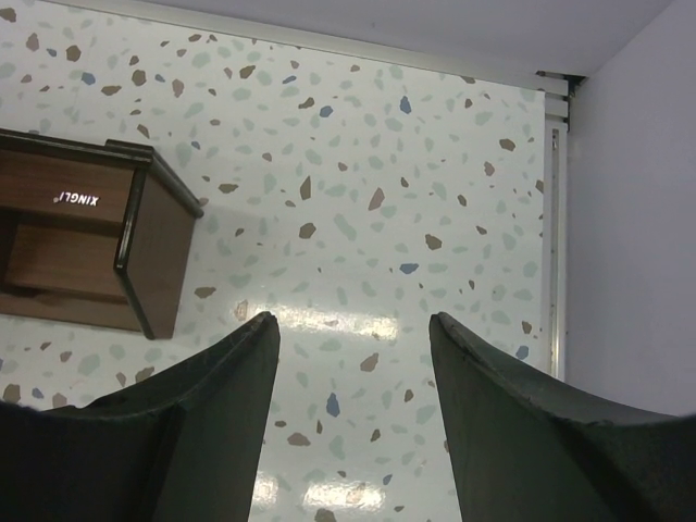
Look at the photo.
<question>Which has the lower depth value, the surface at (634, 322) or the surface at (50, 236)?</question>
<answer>surface at (50, 236)</answer>
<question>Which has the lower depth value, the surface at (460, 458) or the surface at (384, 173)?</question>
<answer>surface at (460, 458)</answer>
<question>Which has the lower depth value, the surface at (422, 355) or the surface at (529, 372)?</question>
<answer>surface at (529, 372)</answer>
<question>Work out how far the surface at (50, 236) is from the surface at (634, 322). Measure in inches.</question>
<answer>19.8</answer>
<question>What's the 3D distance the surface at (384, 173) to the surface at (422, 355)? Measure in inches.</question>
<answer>7.6</answer>
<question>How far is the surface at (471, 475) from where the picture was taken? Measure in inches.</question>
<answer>3.8</answer>
